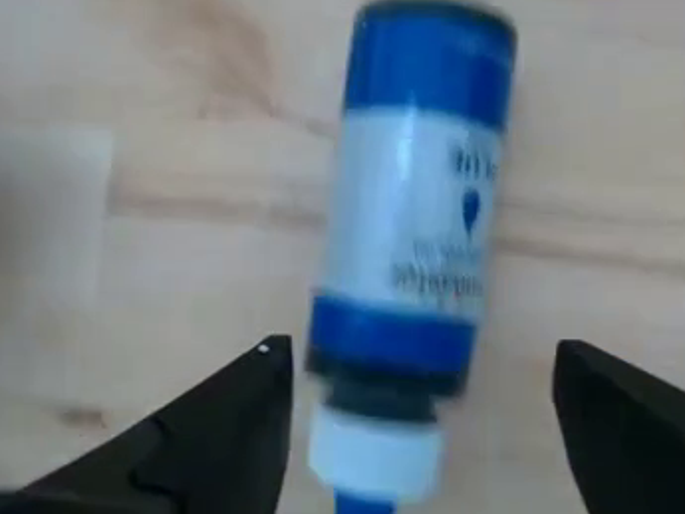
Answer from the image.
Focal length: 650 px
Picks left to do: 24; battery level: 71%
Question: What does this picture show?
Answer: A blurry view of a blue bottle with a white label lying on a light wooden surface, with two black gripper fingers reaching in from the bottom corners.

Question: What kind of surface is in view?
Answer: A light wooden surface

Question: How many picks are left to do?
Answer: 24 picks

Question: How much larger is the depth of the small blue-and-white bottle located at column 411, row 235 than that of point column 678, row 455, in mm? Just the number.
Answer: 39

